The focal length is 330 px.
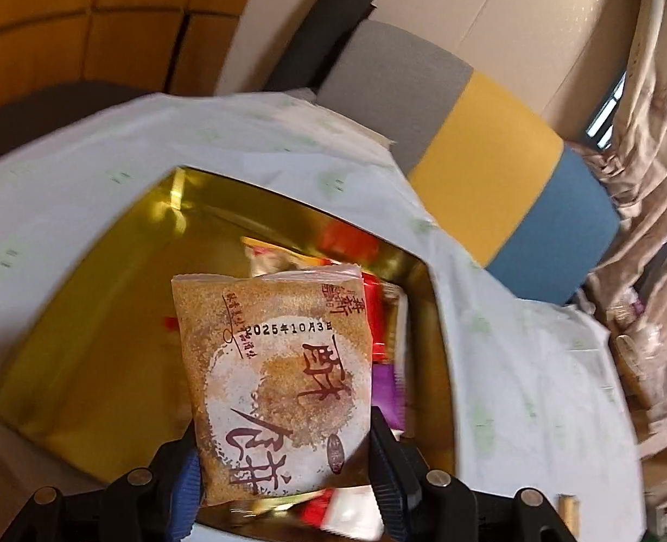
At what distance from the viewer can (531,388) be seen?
1.300 ft

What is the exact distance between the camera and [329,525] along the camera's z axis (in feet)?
0.467

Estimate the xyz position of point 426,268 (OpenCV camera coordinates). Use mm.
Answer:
(97, -4, 339)

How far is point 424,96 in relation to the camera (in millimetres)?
898

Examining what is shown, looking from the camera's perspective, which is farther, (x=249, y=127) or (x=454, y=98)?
(x=454, y=98)

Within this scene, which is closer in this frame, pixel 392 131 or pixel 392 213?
pixel 392 213

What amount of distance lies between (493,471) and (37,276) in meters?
0.451

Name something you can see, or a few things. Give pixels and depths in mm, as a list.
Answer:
- open gold-lined box [89, 335]: 186 mm
- speckled brown pastry packet [277, 384]: 92 mm

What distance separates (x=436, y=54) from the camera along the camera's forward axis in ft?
2.765

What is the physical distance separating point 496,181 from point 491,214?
11.2cm

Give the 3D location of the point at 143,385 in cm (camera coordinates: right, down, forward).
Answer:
(-12.5, 7.3, 18.4)

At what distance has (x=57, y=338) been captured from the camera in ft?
0.497

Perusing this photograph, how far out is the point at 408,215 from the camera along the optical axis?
0.525 m

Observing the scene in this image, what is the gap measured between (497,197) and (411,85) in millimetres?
431

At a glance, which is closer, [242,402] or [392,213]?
[242,402]

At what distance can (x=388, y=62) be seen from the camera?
880 millimetres

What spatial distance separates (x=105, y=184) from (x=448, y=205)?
3.112 ft

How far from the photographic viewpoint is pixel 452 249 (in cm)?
51.1
